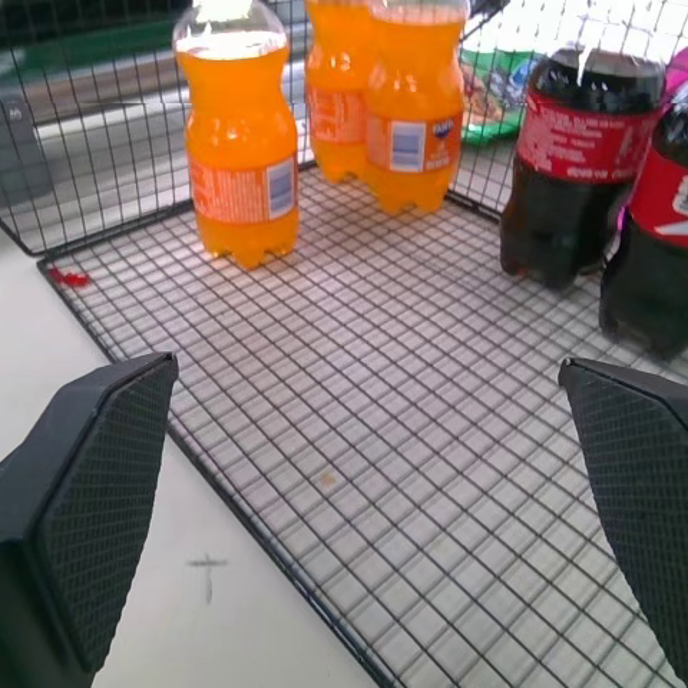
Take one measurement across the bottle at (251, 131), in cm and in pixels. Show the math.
Real size: about 5.9 cm
Edges: (187, 139), (296, 126)
Size in the image = sqrt((296 - 187)^2 + (139 - 126)^2) = 110 px
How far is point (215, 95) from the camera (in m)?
0.277
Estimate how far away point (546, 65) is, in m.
0.265
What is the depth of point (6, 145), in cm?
38.3
